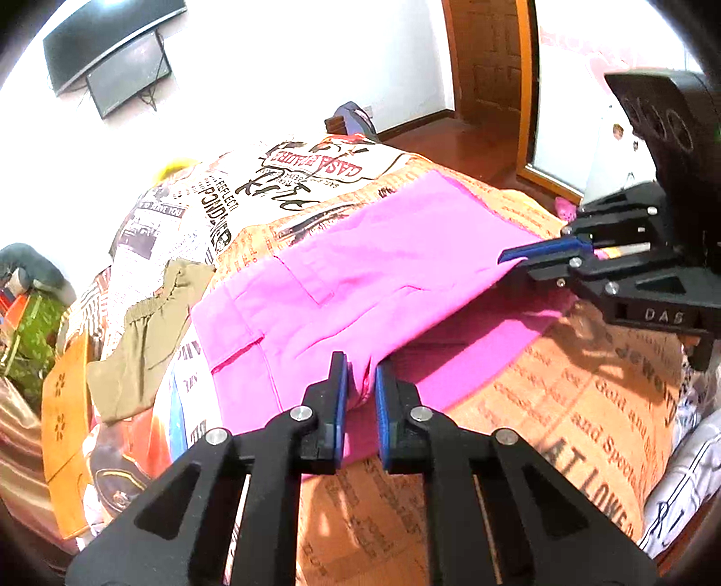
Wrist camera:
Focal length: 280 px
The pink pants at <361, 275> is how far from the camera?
It's 23.1 centimeters away.

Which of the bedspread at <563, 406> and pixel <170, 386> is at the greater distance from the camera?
Pixel <170, 386> is further.

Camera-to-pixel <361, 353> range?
Around 12.2 centimeters.

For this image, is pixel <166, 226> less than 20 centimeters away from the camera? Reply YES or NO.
NO

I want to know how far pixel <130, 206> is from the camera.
101.4 centimeters or so.

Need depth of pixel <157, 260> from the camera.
Estimated at 46.6 centimeters.

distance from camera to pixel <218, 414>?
17.4 centimeters.

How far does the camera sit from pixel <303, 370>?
Its depth is about 16.5 centimeters.

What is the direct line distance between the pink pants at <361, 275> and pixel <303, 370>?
roughly 9.7 centimeters

